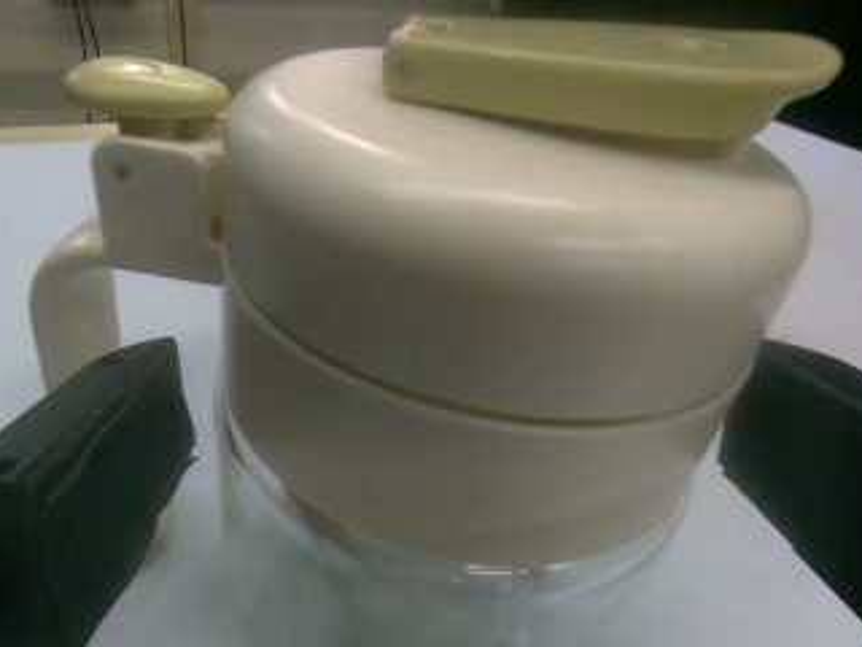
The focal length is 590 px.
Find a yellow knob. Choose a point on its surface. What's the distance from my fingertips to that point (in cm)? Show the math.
Where the fingertips would meet: pixel (443, 362), depth ~ 11.4 cm
Yellow knob: pixel (160, 98), depth ~ 7.8 cm
Forward = object depth - fingertip depth = 7.8 - 11.4 = -3.6 cm
Right of the fingertips ~ -4.1 cm
Down from the fingertips ~ -3.8 cm
Total distance = sqrt(forward**2 + right**2 + down**2) = sqrt((-3.6)**2 + (-4.1)**2 + (-3.8)**2) = 6.6 cm
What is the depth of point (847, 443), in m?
0.068
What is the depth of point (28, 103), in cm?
119.5
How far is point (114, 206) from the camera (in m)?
0.083
